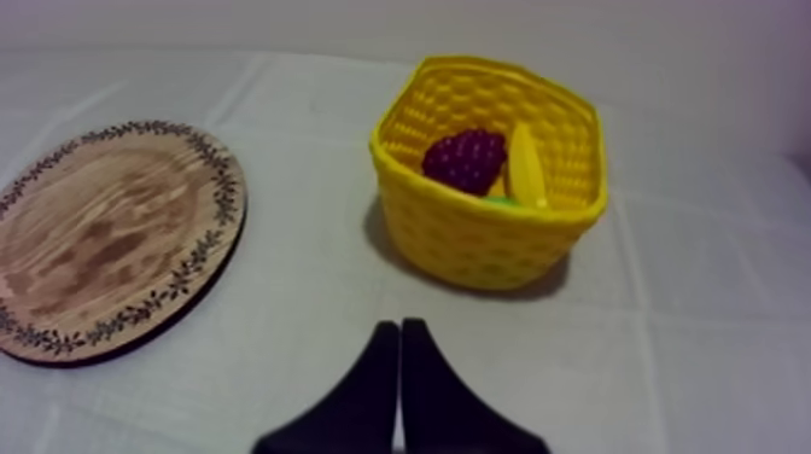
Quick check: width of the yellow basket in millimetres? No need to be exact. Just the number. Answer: 175
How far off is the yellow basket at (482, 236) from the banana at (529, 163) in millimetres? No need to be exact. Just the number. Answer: 160
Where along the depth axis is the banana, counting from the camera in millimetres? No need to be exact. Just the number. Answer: 441
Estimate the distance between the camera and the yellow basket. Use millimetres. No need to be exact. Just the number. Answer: 311
